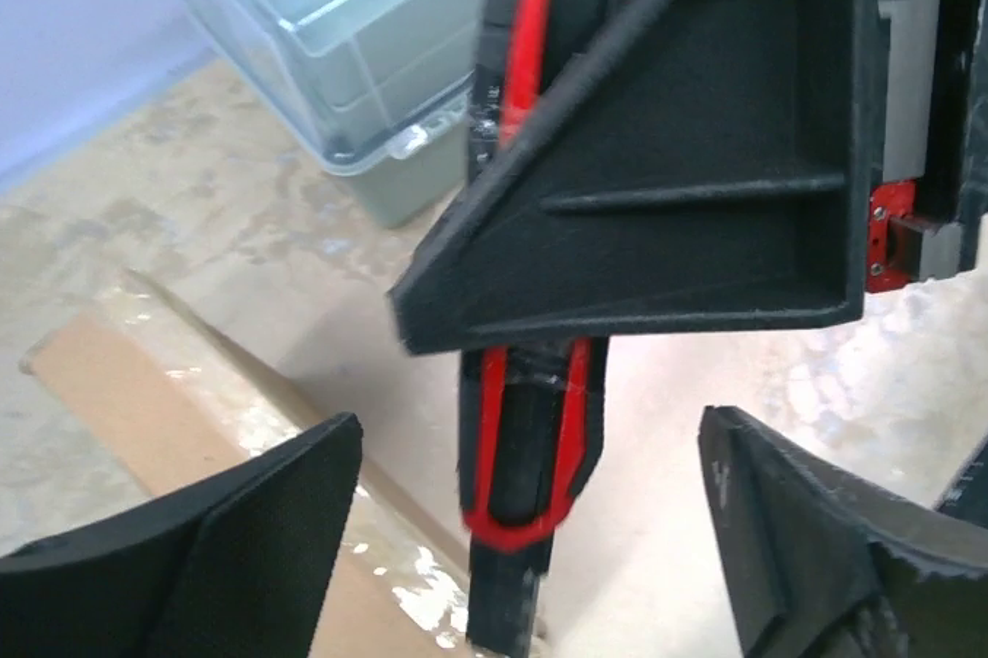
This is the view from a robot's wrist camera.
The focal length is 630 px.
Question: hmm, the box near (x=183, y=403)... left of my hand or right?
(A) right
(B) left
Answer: (B) left

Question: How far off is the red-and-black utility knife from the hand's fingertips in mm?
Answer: 20 mm

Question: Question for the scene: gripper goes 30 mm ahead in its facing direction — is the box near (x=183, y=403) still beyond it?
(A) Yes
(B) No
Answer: (A) Yes

